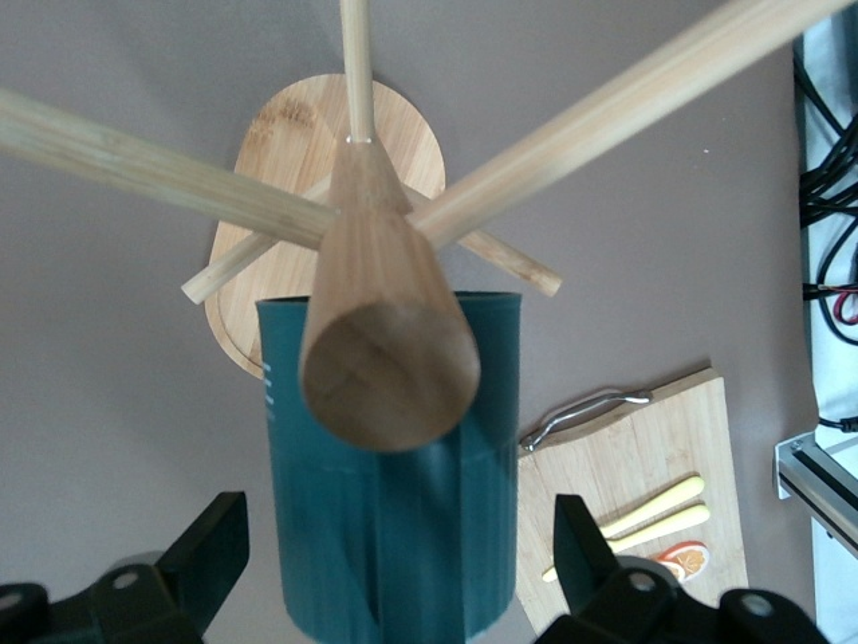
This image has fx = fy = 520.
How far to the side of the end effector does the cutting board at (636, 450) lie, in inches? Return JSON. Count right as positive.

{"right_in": 7.5}

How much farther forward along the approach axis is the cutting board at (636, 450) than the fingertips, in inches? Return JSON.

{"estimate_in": 11.4}

